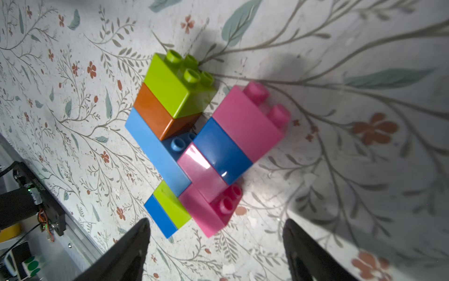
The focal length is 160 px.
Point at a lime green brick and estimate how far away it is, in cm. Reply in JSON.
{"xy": [172, 206], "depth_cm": 11.2}
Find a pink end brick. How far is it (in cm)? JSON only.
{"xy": [253, 124], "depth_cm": 7.3}
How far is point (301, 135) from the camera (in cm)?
9.3
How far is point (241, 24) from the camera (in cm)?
9.4
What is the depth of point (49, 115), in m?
0.246
